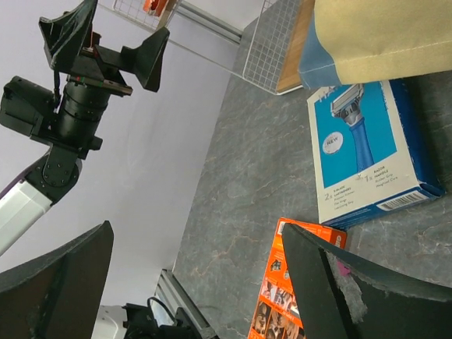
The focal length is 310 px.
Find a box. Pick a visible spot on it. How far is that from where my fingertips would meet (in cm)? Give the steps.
Where the fingertips would meet: at (197, 230), depth ≈ 14.9 cm
Box: at (371, 160), depth ≈ 30.4 cm
Forward = object depth − fingertip depth = 30.4 − 14.9 = 15.5 cm
Right of the fingertips ≈ 17.3 cm
Down from the fingertips ≈ -4.8 cm
Total distance = √(forward² + right² + down²) = √(15.5² + 17.3² + (-4.8)²) = 23.7 cm
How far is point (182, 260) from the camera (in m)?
0.779
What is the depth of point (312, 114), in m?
0.409
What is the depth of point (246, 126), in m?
0.654
